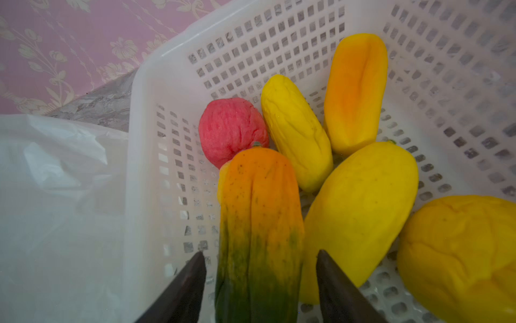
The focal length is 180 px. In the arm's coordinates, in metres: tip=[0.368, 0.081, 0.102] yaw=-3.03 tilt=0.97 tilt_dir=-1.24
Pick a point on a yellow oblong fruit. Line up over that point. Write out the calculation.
Yellow oblong fruit: pixel (357, 81)
Spot straight below the gripper: (257, 260)
Offset right in the picture ≈ 0.082 m
Offset up in the picture ≈ 0.130 m
Picture right, in the arm's axes = (cos(yaw), sin(yaw)) = (cos(-3.03), sin(-3.03)) = (-0.994, -0.111)
Picture up, in the arm's axes = (-sin(yaw), cos(yaw)) = (0.111, -0.994)
Move = offset right × picture right + offset up × picture up = 0.082 × (-0.994, -0.111) + 0.130 × (0.111, -0.994) = (-0.067, -0.138) m
Target = tip + move = (0.368, 0.081) + (-0.067, -0.138) = (0.301, -0.057) m
Distance to move = √((-0.067)² + (-0.138)²) = 0.153 m
Already lined up (within 0.02 m)? 0.153 ≥ 0.02, so no
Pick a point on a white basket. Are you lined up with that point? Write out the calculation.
White basket: pixel (448, 111)
Spot straight below the gripper: (257, 260)
Offset right in the picture ≈ 0.150 m
Offset up in the picture ≈ 0.102 m
Picture right, in the arm's axes = (cos(yaw), sin(yaw)) = (cos(-3.03), sin(-3.03)) = (-0.994, -0.111)
Picture up, in the arm's axes = (-sin(yaw), cos(yaw)) = (0.111, -0.994)
Move = offset right × picture right + offset up × picture up = 0.150 × (-0.994, -0.111) + 0.102 × (0.111, -0.994) = (-0.138, -0.118) m
Target = tip + move = (0.368, 0.081) + (-0.138, -0.118) = (0.230, -0.037) m
Distance to move = √((-0.138)² + (-0.118)²) = 0.182 m
Lined up (within 0.02 m)? 0.182 ≥ 0.02, so no
